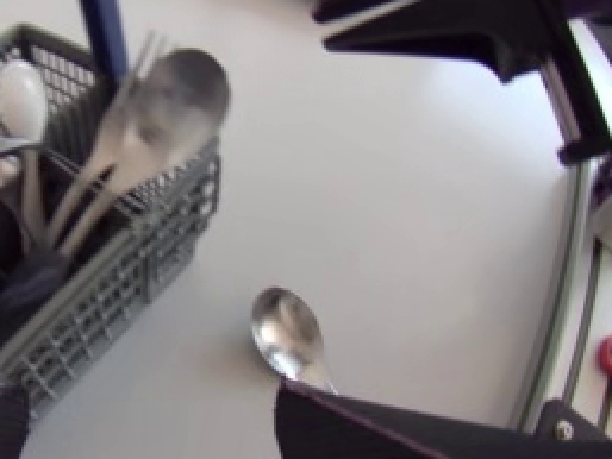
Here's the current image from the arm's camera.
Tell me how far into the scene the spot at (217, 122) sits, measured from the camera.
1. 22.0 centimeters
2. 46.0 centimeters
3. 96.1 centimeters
1
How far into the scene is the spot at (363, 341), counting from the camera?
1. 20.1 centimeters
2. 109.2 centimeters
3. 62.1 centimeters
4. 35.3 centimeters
4
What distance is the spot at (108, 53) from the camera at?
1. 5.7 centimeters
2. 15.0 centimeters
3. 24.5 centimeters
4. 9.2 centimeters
3
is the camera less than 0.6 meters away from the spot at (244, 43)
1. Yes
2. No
1
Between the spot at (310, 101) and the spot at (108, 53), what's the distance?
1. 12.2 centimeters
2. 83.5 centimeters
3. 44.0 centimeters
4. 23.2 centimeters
4
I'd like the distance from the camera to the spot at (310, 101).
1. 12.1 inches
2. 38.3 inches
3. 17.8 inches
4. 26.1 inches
3
